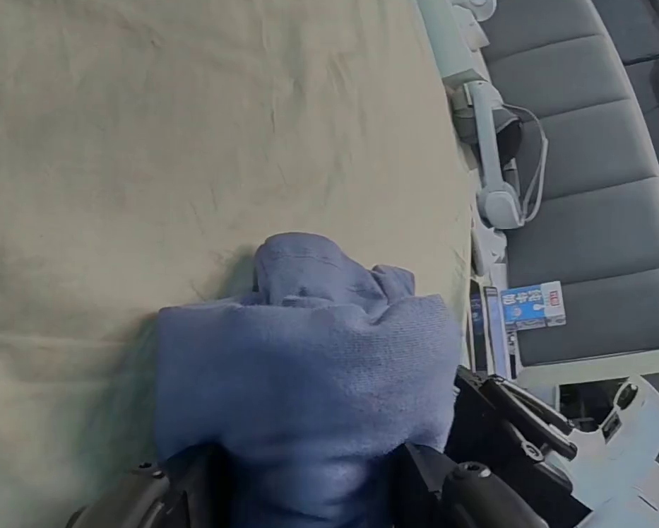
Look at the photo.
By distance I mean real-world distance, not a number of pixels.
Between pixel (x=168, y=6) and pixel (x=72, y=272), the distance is 12 cm.
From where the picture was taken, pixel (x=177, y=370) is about 11 cm away.
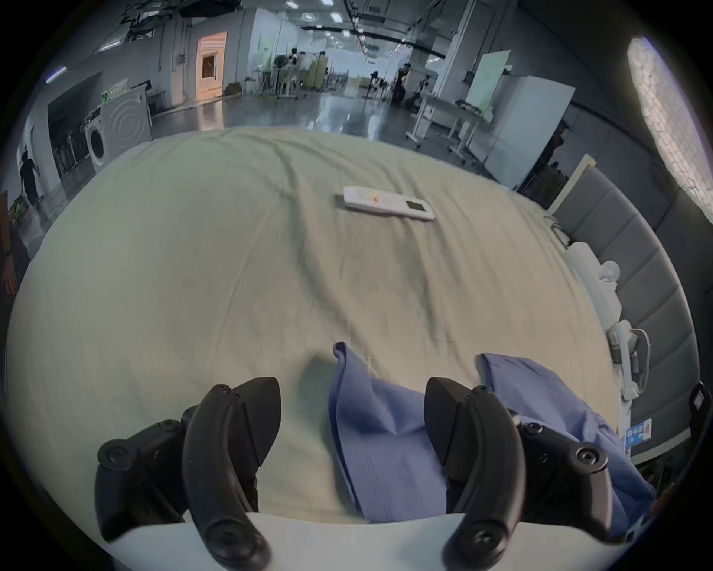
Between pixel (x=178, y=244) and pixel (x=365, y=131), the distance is 294 cm.
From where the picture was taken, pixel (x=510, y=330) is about 23 cm away.
